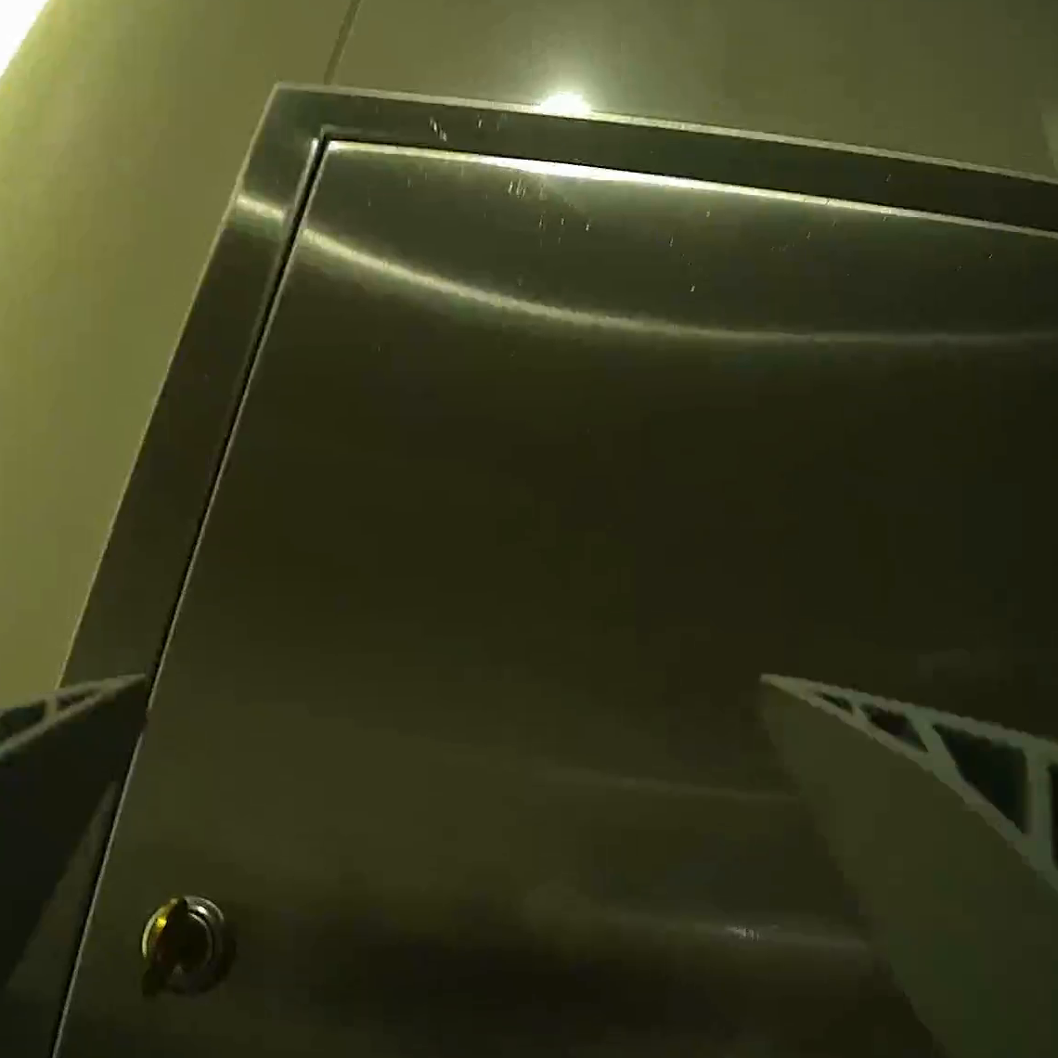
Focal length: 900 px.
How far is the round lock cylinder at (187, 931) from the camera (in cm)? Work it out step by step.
True size: about 2.3 cm
Endpoints: (187, 896), (187, 995)
Size in pixels = 995 - 896 = 99 px
Distance from the camera = focal length * true size / size in pixels = 900 * 2.3 / 99 = 20.9 cm
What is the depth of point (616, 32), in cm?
34.5
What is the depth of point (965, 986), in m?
0.071
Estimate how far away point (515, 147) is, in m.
0.312
